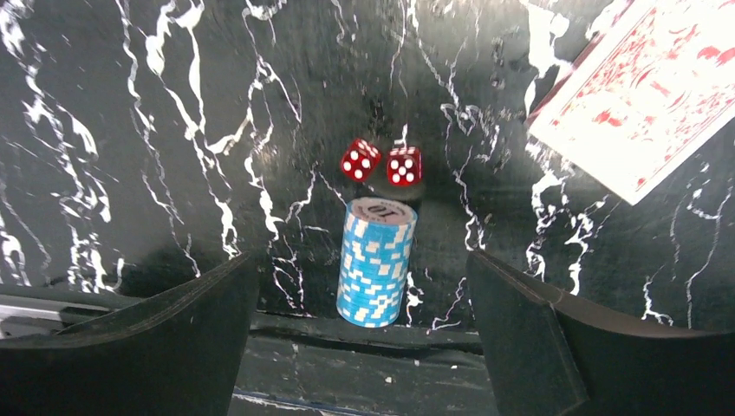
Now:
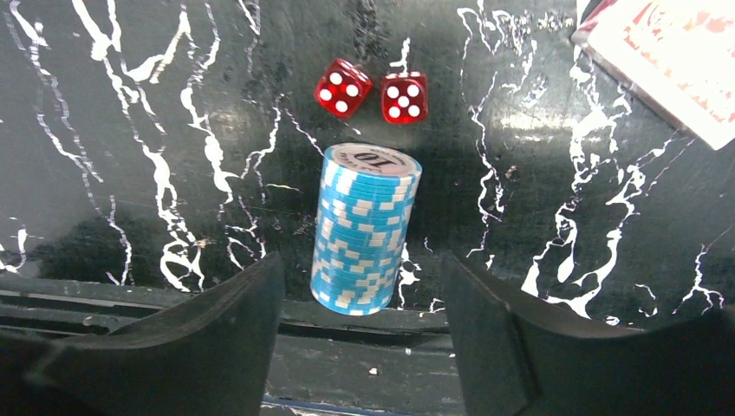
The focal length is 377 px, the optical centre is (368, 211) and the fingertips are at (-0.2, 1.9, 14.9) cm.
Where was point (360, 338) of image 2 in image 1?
[378, 351]
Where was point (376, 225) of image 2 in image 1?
[382, 259]
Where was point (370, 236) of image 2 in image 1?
[379, 267]
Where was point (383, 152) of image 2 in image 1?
[390, 205]
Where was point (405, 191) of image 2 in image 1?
[403, 234]
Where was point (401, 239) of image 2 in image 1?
[403, 270]
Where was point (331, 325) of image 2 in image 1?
[354, 340]
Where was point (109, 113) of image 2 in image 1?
[193, 175]
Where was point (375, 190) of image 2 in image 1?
[381, 234]
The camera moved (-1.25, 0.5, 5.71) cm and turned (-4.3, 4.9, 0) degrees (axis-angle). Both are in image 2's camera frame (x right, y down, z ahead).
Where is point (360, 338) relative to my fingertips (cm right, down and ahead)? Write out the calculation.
Match in image 1: (378, 351)
Lens distortion: small
Corrected for the turn = (378, 351) rotated by (4.3, -4.9, 0) degrees = (346, 320)
Disparity in y = 320 - 338 = -18 px
Pixels from centre = 320 - 211 = 109 px
Depth = (focal length · move down - pixels from centre · move ahead) / disparity = (377 · 0.5 - 109 · 5.71) / (-18) = (188.5 - 622.39) / (-18) = -433.89 / (-18) = 24.1 cm
Right of the camera = (x - centre x) · depth / focal length = (360 - 368) · 24.1 / 377 = -0.5 cm
Down from the camera = (y - centre y) · depth / focal length = (338 - 211) · 24.1 / 377 = 8.1 cm
Offset = (right, down, depth) - fingertips = (-0.5, 8.1, 24.1) - (-0.2, 1.9, 14.9) = (-0.3, 6.2, 9.2) cm
Would closing now pinch that exact spot? no
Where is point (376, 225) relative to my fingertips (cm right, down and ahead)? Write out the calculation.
Match in image 1: (382, 259)
Lens distortion: small
Corrected for the turn = (382, 259) rotated by (4.3, -4.9, 0) degrees = (350, 230)
Disparity in x = 350 - 376 = -26 px
Pixels from centre = 350 - 368 = -18 px
Depth = (focal length · move right - pixels from centre · move ahead) / disparity = (377 · (-1.25) - (-18) · 5.71) / (-26) = (-471.25 - (-102.78)) / (-26) = -368.47 / (-26) = 14.2 cm
Right of the camera = (x - centre x) · depth / focal length = (376 - 368) · 14.2 / 377 = 0.3 cm
Down from the camera = (y - centre y) · depth / focal length = (225 - 211) · 14.2 / 377 = 0.5 cm
Offset = (right, down, depth) - fingertips = (0.3, 0.5, 14.2) - (-0.2, 1.9, 14.9) = (0.5, -1.4, -0.7) cm
Would closing now pinch that exact spot? maybe
